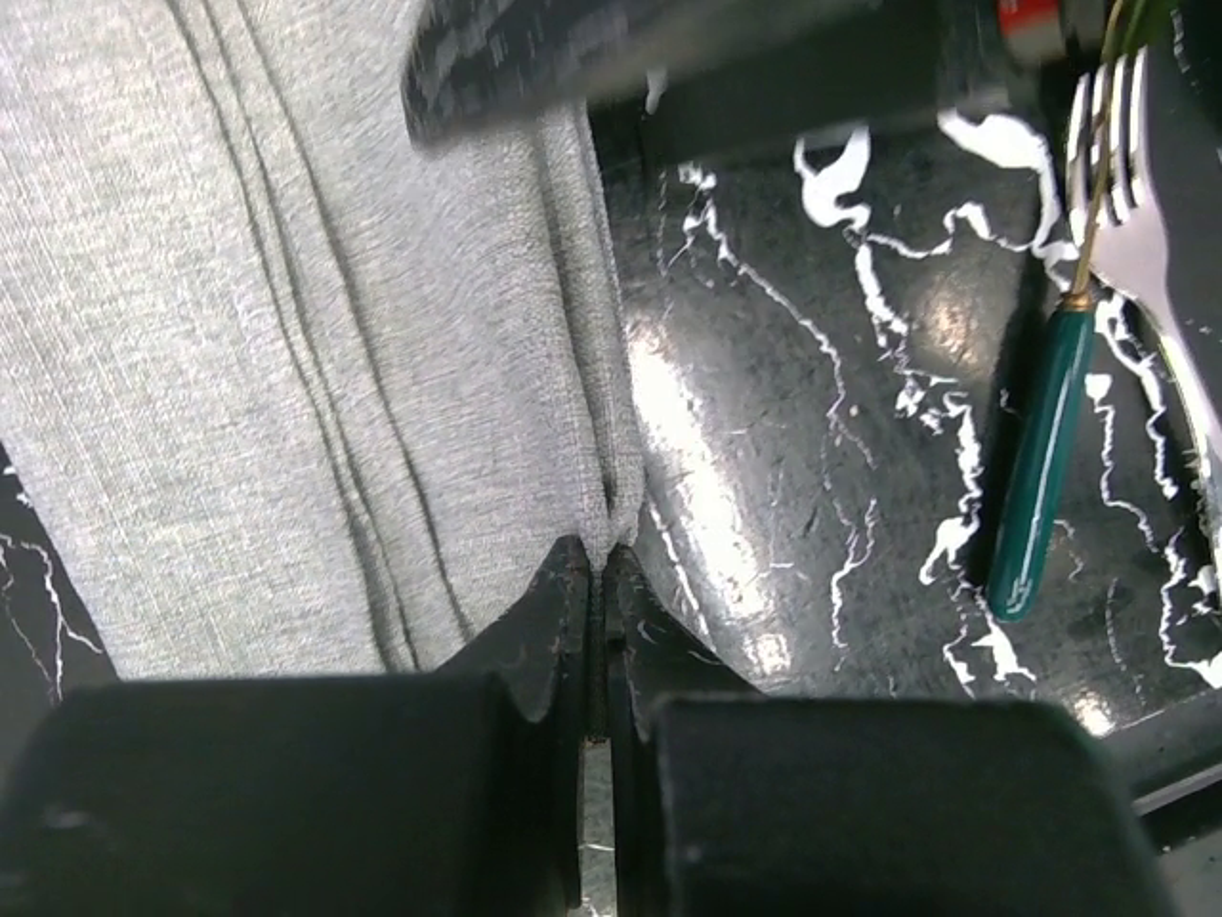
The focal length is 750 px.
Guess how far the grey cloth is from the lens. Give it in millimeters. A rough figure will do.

roughly 181 millimetres

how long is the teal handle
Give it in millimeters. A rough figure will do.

roughly 83 millimetres

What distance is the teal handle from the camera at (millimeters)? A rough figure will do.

roughly 192 millimetres

